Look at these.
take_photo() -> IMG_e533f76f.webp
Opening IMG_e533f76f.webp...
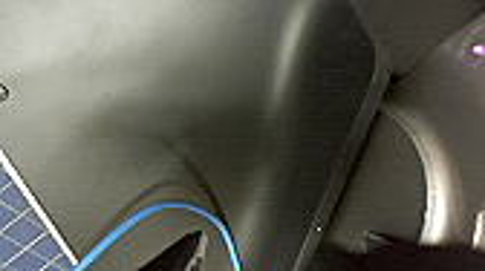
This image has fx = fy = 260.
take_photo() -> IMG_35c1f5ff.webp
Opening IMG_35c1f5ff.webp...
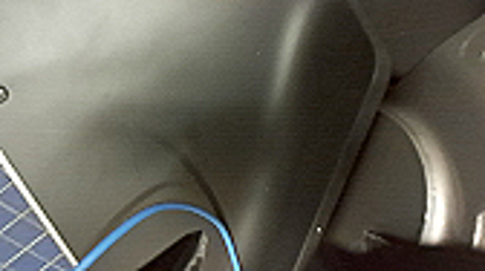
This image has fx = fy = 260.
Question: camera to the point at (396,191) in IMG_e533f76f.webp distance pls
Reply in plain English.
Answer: About 120mm from the camera.

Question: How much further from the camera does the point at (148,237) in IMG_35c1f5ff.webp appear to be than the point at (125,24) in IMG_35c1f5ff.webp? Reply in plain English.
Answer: It's 30mm deeper.

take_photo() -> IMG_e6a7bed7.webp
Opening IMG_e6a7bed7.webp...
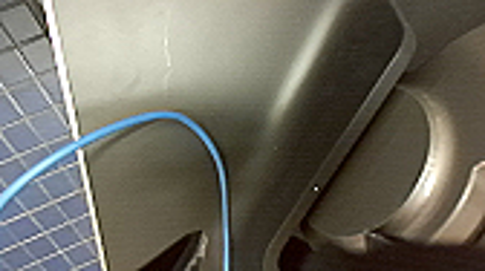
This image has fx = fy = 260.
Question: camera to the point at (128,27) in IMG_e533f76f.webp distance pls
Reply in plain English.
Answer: I'd estimate 130mm.

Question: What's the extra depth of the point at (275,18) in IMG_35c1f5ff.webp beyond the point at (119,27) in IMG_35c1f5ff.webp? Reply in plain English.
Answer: The point at (275,18) in IMG_35c1f5ff.webp sits 21mm further back.

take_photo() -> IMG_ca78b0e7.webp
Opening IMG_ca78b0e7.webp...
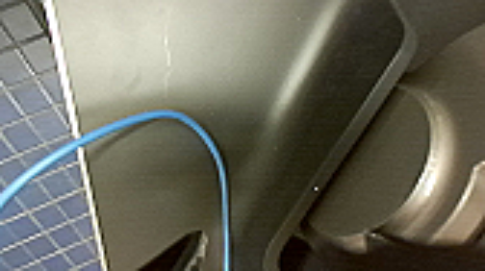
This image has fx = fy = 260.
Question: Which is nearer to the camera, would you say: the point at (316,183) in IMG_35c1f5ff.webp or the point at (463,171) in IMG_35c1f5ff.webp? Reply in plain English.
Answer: Going with the point at (463,171) in IMG_35c1f5ff.webp.

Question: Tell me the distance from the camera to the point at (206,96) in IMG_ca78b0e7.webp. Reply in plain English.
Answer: Roughly 166mm.

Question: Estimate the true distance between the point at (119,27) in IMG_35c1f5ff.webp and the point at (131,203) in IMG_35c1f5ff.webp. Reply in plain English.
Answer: 96mm or so.

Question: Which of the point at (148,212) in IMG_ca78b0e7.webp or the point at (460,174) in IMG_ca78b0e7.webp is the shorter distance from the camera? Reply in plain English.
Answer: The closer one is the point at (460,174) in IMG_ca78b0e7.webp.

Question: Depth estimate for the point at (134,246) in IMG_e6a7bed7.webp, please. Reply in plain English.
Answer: 180mm or so.

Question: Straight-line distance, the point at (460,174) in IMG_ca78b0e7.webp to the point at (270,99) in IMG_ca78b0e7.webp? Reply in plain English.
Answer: It comes to 108mm.

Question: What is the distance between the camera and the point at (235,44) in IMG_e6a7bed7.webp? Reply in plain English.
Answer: Depth: 163mm.

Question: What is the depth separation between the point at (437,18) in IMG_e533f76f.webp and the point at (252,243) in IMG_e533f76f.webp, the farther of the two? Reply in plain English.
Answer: It's 58mm deeper.

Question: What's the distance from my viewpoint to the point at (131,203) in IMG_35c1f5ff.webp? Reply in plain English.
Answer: 151mm, roughly.

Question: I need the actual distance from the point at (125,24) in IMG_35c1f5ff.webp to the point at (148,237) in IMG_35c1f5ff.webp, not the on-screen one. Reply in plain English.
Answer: ~122mm

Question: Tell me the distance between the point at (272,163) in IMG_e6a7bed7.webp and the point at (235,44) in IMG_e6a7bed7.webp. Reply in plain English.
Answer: They're about 81mm apart.

